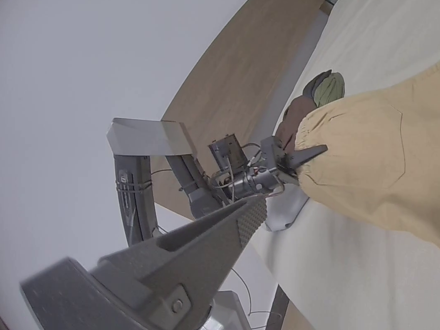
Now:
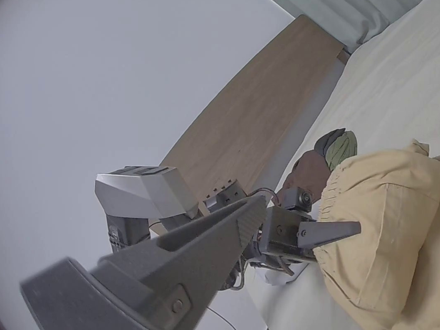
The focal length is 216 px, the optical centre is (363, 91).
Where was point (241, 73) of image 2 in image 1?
[222, 33]
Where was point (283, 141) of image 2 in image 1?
[273, 95]
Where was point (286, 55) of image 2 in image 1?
[267, 10]
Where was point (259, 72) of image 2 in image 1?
[241, 30]
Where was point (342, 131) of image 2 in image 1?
[328, 72]
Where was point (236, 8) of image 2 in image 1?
out of view
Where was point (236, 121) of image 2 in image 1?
[223, 81]
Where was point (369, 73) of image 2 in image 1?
[353, 17]
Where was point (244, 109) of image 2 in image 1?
[230, 68]
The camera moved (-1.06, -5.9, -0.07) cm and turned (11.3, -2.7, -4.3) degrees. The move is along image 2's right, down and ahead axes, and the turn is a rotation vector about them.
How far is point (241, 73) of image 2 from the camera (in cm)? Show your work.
Same point in image 1: (222, 33)
Lens distortion: too large to triangulate
Depth ≈ 106.5 cm
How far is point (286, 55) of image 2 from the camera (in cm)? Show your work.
Same point in image 1: (267, 10)
Lens distortion: too large to triangulate
Depth ≈ 127.0 cm
